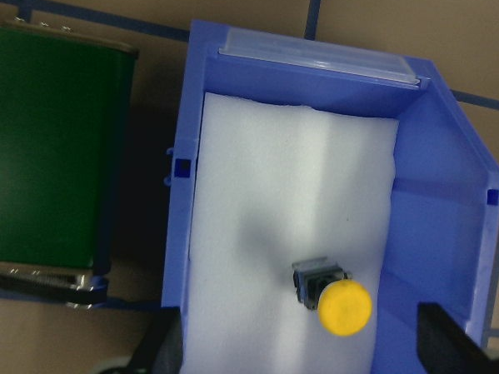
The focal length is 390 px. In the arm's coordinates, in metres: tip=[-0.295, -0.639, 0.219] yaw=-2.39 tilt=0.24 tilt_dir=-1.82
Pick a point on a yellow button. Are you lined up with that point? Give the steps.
Yellow button: at (345, 302)
Spot straight below the gripper: (243, 246)
Gap right in the picture ≈ 0.059 m
Gap up in the picture ≈ -0.029 m
Picture right, in the arm's axes = (cos(yaw), sin(yaw)) = (cos(-2.39), sin(-2.39)) = (-0.731, -0.683)
Picture up, in the arm's axes = (-sin(yaw), cos(yaw)) = (0.683, -0.731)
Move = gap right * picture right + gap up * picture up = 0.059 * (-0.731, -0.683) + (-0.029) * (0.683, -0.731) = (-0.063, -0.019) m
Target = tip + move = (-0.295, -0.639) + (-0.063, -0.019) = (-0.358, -0.658) m
Distance to move = sqrt((-0.063)^2 + (-0.019)^2) = 0.066 m
Lined up (within 0.02 m)? 0.066 >= 0.02, so no
